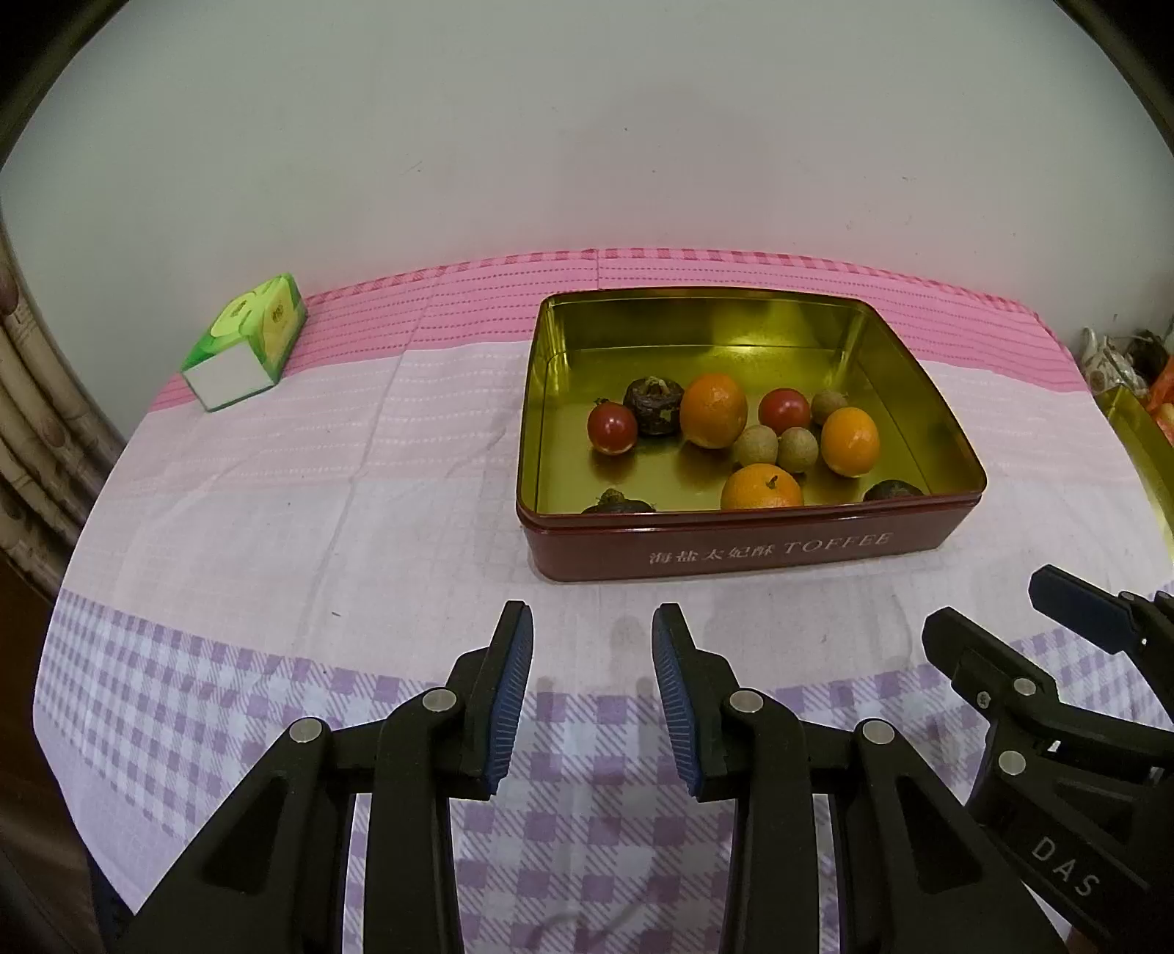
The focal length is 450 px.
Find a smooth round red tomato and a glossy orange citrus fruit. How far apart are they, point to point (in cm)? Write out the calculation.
Smooth round red tomato: at (613, 428), depth ≈ 23.3 cm
Glossy orange citrus fruit: at (711, 402), depth ≈ 22.1 cm
Gap across the image ≈ 5.1 cm
Depth gap = 23.3 − 22.1 = 1.2 cm
Distance = √(gap across the image² + depth gap²) = √(5.1² + 1.2²) = 5.2 cm
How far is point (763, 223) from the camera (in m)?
0.368
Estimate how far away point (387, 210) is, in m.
0.365
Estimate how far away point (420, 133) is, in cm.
30.3
